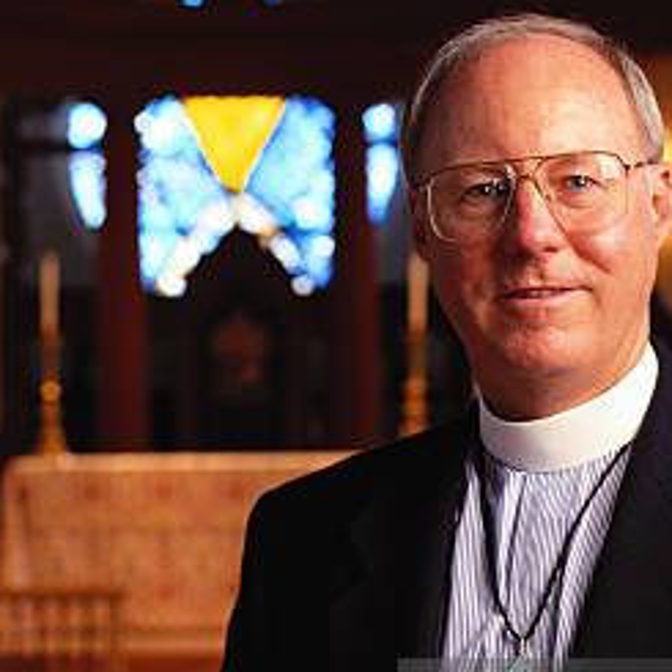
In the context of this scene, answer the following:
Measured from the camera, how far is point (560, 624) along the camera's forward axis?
177 cm

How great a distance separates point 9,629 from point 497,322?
9822 millimetres

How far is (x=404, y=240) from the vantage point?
17870mm

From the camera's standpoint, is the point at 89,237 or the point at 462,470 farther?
the point at 89,237

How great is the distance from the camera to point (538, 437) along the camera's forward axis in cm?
184

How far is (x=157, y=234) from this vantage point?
57.9 feet

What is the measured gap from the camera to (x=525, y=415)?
6.04 feet

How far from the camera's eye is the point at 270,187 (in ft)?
58.5

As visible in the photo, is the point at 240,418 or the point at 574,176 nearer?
the point at 574,176

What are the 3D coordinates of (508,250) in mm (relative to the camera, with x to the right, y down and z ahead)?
(133, -65, 1753)

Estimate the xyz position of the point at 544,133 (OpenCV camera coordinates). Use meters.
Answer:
(0.16, -0.16, 1.76)

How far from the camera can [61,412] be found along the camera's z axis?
1691 cm

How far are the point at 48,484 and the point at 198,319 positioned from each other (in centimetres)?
392

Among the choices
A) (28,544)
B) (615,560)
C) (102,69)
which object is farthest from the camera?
(102,69)

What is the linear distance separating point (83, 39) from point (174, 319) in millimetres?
2379

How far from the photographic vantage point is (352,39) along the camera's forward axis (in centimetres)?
1559

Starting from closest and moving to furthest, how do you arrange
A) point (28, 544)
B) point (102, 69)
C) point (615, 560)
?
point (615, 560) → point (28, 544) → point (102, 69)

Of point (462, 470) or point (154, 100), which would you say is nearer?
point (462, 470)

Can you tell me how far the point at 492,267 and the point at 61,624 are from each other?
8429 millimetres

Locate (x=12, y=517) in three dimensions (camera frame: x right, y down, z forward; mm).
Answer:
(-1859, 1038, 12836)

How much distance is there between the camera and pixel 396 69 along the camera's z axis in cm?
1559

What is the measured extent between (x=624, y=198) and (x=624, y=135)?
5cm

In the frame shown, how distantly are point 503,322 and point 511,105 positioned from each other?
17 cm
